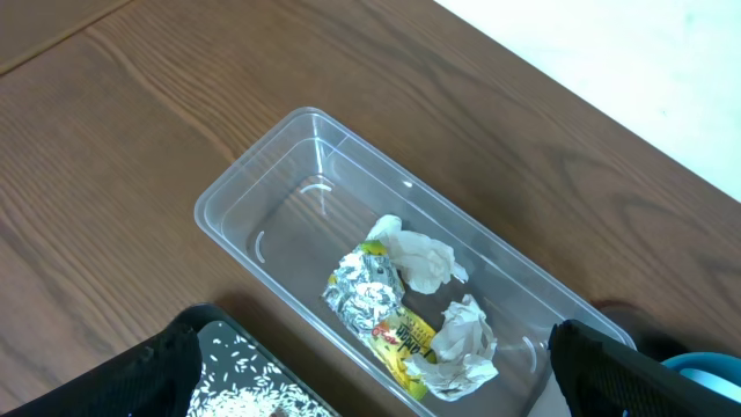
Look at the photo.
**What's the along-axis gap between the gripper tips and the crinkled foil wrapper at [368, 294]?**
180 millimetres

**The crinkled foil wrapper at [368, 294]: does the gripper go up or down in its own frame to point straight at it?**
down

